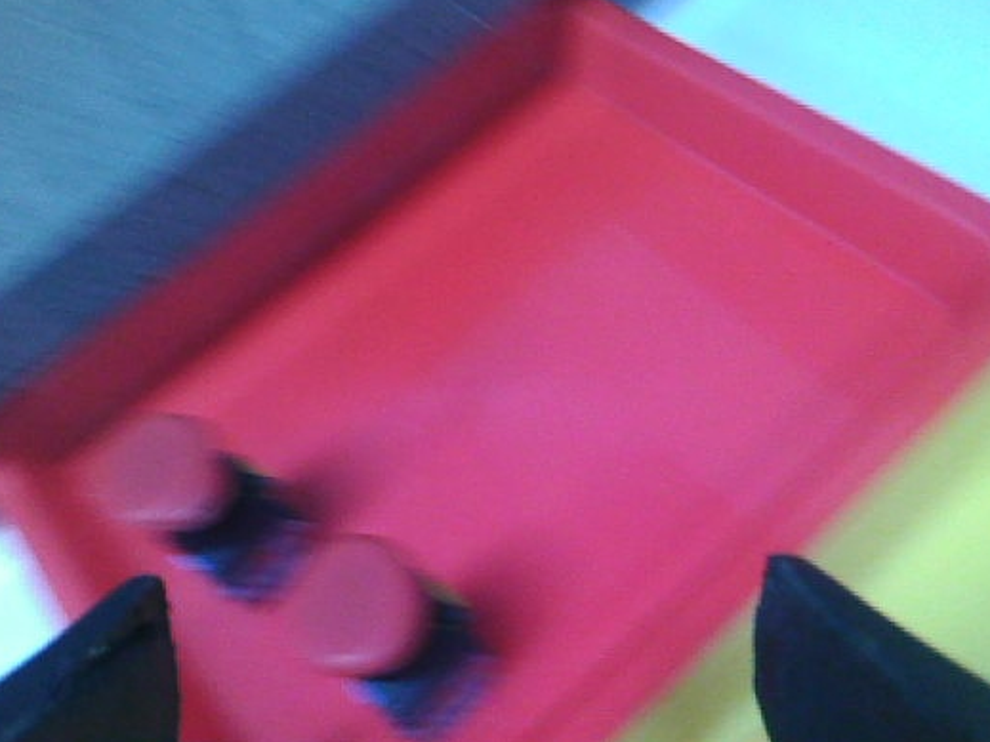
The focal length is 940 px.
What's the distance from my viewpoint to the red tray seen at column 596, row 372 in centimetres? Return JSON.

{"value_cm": 35}

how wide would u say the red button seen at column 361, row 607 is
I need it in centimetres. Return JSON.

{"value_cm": 4}

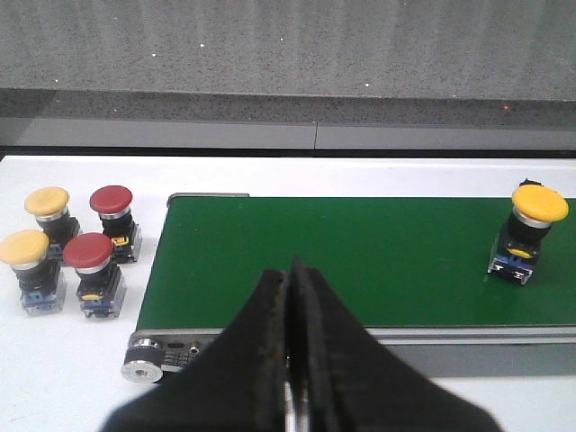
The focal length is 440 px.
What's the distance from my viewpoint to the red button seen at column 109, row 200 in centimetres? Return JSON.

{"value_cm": 41}

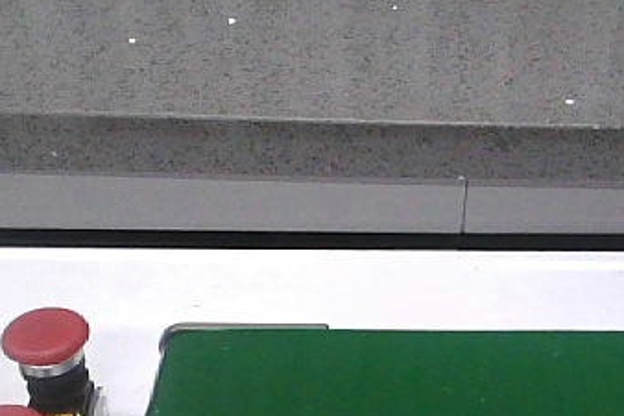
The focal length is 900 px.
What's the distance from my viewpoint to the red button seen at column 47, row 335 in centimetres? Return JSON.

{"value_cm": 42}

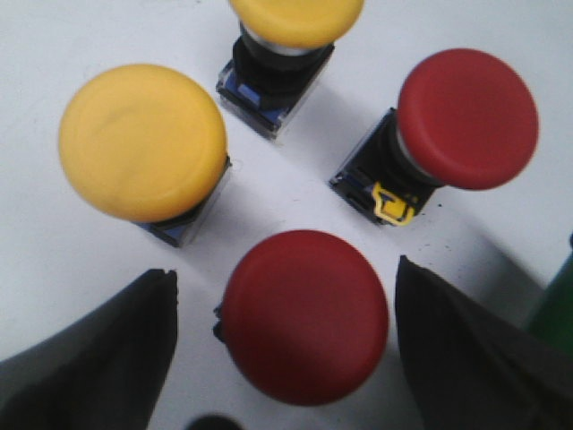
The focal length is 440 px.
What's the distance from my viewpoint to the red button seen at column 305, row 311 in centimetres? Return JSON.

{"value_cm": 10}

